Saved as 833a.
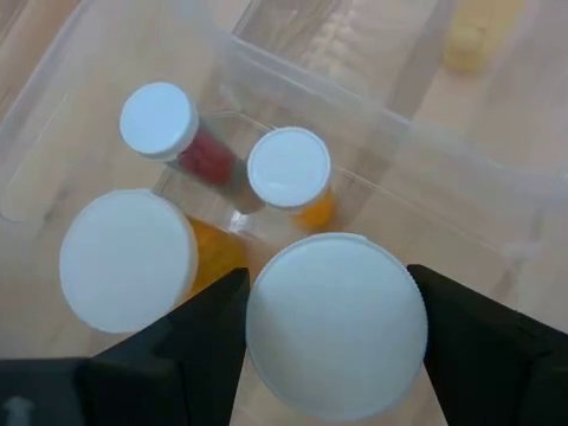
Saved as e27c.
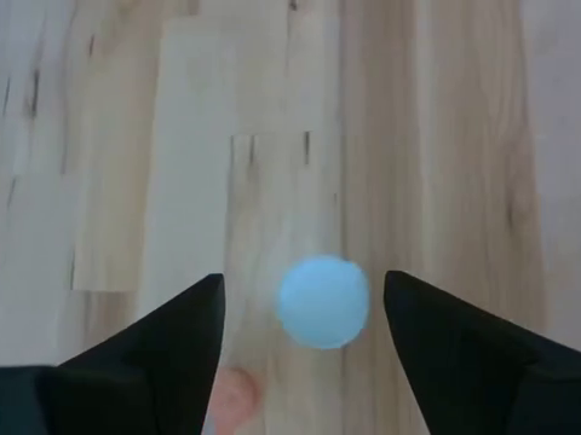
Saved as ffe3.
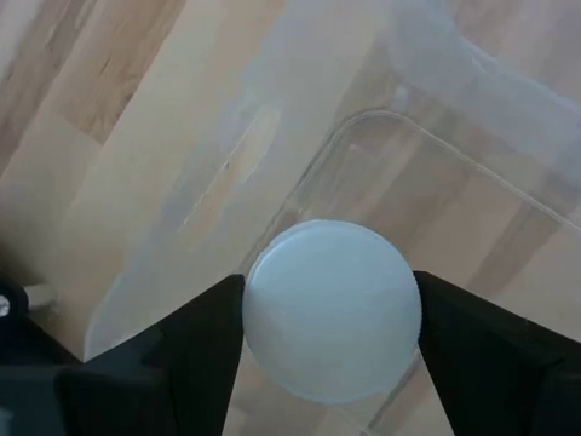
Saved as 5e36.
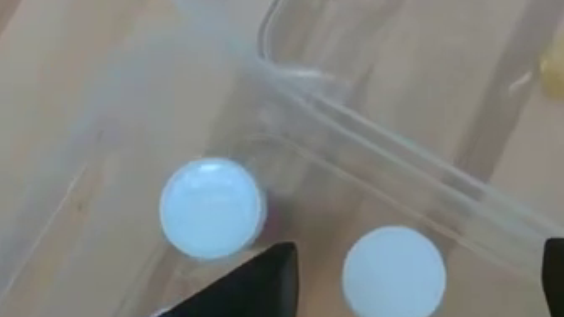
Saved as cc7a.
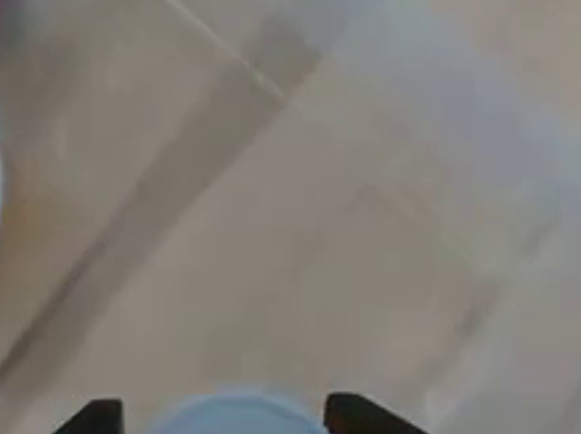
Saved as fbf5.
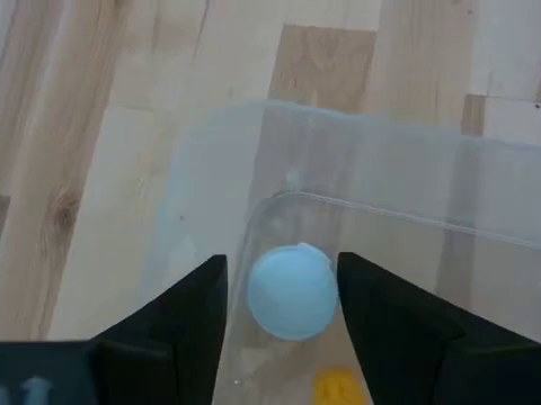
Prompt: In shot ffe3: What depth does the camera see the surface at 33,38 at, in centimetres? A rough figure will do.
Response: 21 centimeters.

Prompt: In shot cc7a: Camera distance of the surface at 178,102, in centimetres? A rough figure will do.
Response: 20 centimeters.

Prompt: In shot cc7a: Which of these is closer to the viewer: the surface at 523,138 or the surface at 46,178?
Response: The surface at 46,178.

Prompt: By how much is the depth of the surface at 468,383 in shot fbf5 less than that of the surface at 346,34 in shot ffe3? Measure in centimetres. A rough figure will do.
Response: 12 centimeters.

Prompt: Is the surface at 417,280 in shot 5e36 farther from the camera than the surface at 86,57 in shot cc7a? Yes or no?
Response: No.

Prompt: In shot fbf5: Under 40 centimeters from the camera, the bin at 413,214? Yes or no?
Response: Yes.

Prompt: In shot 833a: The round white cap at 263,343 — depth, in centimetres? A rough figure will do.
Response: 9 centimeters.

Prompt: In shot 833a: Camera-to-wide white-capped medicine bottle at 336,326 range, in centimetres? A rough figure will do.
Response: 9 centimeters.

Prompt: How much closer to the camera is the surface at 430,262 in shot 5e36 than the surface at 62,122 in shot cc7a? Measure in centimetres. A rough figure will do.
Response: 6 centimeters.

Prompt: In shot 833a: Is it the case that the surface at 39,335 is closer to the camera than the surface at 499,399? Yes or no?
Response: No.

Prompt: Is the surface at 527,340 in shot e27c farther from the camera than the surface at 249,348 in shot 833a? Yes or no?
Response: No.

